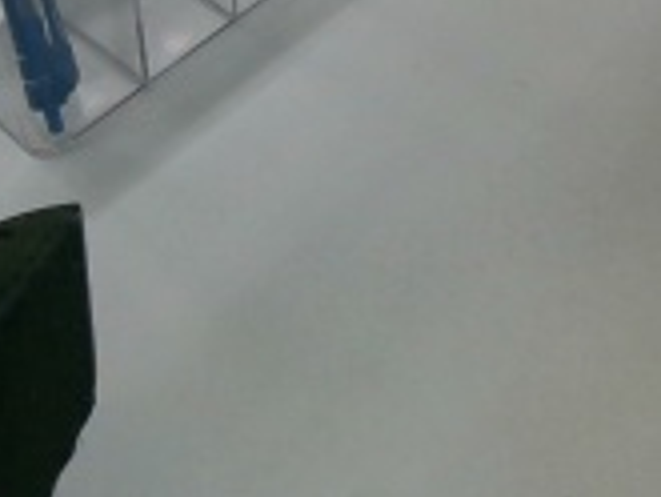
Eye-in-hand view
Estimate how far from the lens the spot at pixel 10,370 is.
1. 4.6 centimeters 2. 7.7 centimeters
2.
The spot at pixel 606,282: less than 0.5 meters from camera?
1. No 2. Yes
2.
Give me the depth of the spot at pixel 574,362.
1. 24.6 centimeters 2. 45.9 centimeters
1.
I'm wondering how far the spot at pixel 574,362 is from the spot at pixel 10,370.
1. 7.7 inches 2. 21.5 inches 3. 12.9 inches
1.
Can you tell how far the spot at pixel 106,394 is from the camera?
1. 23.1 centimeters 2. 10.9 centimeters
1.
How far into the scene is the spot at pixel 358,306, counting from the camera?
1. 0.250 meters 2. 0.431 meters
1.
